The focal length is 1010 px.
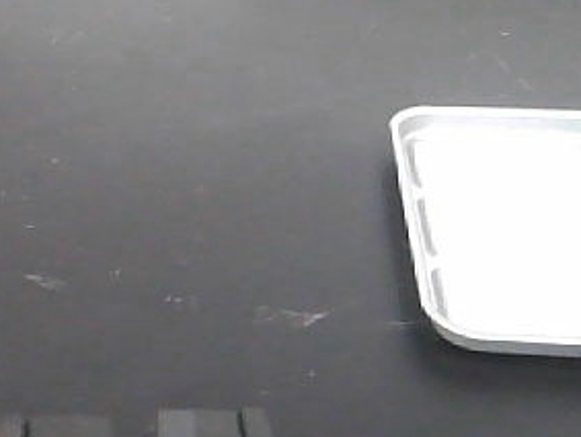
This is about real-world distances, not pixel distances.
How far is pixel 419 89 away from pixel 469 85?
2.3cm

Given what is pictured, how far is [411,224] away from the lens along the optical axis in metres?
0.366

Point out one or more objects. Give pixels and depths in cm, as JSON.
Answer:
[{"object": "bench", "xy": [13, 87], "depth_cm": 46.6}]

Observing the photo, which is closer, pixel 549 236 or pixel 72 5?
pixel 549 236

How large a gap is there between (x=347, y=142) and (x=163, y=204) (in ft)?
0.298

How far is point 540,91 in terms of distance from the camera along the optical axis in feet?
1.588

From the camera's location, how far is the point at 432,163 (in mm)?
418

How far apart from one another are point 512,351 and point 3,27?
12.77 inches

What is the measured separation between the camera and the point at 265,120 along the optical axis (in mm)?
453

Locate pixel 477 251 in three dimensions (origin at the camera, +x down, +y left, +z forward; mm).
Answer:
(12, -64, 372)

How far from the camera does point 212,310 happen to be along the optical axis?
1.114 ft

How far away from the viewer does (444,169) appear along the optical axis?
415 millimetres

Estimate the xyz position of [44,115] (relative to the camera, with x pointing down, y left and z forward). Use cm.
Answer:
(-4.6, 11.0, 44.4)

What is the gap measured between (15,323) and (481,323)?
5.96 inches

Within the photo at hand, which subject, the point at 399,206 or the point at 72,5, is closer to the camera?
the point at 399,206

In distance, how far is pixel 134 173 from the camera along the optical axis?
1.339 ft

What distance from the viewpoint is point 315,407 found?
306 mm

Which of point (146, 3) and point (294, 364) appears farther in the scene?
point (146, 3)
